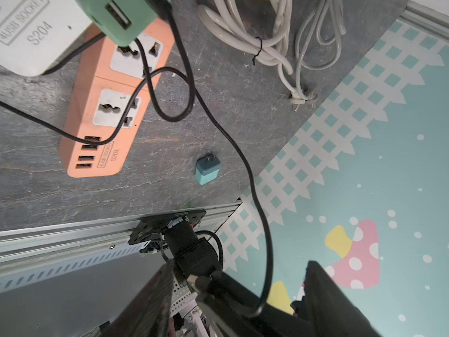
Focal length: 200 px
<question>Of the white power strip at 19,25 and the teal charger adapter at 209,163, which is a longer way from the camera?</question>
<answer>the teal charger adapter</answer>
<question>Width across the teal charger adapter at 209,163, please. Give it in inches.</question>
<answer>roughly 2.0 inches</answer>
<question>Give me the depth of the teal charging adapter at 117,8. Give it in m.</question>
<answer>roughly 0.097 metres</answer>
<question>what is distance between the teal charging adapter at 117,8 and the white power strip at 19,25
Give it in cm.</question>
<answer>roughly 6.3 centimetres</answer>
